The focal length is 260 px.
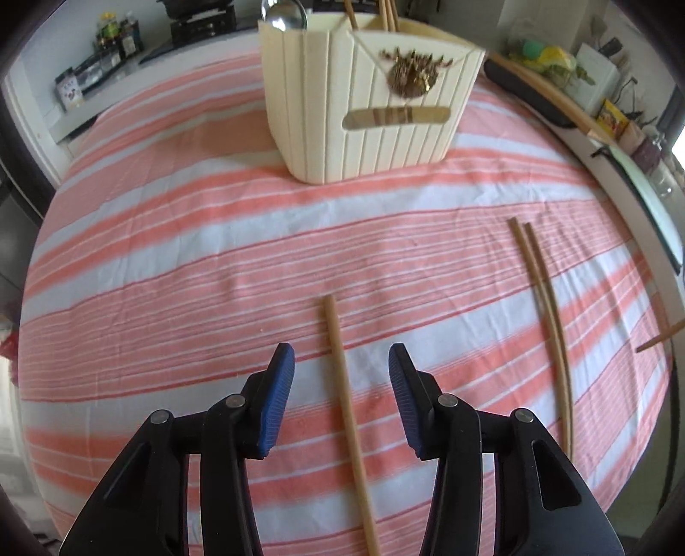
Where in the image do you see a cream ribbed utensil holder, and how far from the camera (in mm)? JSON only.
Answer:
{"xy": [368, 107], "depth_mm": 149}

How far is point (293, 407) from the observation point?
0.133 metres

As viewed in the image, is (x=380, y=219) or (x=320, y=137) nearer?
(x=320, y=137)

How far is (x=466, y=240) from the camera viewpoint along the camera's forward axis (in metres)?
0.190

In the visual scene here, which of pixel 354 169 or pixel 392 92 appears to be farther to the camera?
pixel 354 169

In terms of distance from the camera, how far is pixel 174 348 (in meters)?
0.140

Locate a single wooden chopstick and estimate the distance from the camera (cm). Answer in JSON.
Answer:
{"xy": [347, 411], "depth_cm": 13.5}

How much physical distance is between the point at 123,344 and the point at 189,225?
0.103 metres

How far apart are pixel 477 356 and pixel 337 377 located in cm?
9.1

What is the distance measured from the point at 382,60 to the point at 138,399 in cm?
26.2

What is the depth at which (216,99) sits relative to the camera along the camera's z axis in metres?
0.269

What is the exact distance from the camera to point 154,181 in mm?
196

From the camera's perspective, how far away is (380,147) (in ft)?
0.614

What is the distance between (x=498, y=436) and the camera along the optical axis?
63 mm

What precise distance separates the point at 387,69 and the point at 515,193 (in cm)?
19.2

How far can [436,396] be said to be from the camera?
79 millimetres

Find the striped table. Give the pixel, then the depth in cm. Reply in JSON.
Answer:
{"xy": [171, 257], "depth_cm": 16.6}

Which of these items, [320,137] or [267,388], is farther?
[320,137]

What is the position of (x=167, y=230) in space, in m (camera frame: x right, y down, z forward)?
(-0.137, -0.042, 0.174)

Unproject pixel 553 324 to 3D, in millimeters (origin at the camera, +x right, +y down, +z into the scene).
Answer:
(174, 34, 162)
